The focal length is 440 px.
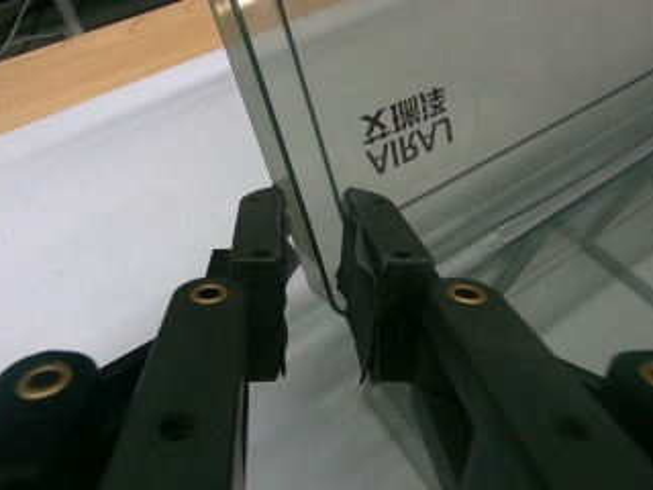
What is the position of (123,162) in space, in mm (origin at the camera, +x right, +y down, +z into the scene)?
(-85, -35, 178)

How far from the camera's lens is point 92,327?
13.6 cm

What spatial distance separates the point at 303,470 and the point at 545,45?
134 millimetres

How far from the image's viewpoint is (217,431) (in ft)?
0.157

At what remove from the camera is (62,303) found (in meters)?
0.140

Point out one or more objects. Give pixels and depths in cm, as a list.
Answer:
- lid (484, 92): 12.0 cm

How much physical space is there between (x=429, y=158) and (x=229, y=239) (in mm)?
78

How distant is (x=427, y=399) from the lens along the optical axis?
80mm

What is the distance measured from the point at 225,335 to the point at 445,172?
79 mm

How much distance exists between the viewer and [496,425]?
0.178ft

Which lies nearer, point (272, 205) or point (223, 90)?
point (272, 205)

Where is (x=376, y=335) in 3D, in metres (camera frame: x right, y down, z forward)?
(0.009, 0.017, 0.086)

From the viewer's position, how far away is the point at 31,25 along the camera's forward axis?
4.589ft

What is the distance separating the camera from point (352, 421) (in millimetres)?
125

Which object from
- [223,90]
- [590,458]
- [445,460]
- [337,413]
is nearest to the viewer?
[590,458]

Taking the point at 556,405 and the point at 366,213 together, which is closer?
the point at 556,405

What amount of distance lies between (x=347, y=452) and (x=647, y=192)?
147mm

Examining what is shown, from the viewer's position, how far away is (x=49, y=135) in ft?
0.609
